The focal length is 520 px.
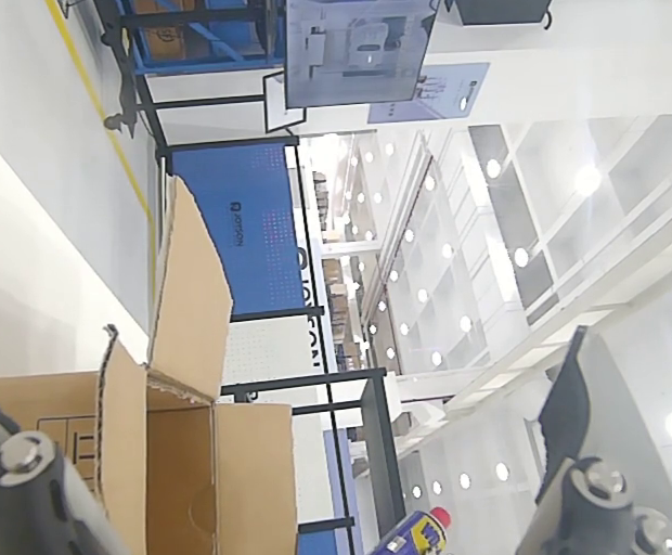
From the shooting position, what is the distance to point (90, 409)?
25.1 cm

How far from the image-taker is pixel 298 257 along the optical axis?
12.063 feet

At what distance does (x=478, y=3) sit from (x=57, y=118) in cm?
244.1

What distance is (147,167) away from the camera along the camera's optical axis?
3529mm

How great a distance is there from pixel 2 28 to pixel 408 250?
5.093 m

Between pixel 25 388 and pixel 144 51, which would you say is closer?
pixel 25 388

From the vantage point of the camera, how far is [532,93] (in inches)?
145.84

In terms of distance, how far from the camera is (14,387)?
0.254 meters

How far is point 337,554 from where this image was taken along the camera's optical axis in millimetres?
2953

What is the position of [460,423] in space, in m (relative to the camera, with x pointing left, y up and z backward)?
(-1.584, -1.860, -6.565)

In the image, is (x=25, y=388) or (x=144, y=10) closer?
(x=25, y=388)

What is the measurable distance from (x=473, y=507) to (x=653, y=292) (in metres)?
3.257

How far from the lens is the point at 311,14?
2671 mm

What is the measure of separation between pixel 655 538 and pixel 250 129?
393.2 centimetres

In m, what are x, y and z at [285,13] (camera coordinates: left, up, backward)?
(0.252, 1.312, -2.635)

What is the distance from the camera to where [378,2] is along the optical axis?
2702 millimetres

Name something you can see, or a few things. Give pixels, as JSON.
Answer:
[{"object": "box", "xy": [199, 478]}]

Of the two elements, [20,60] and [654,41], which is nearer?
[20,60]
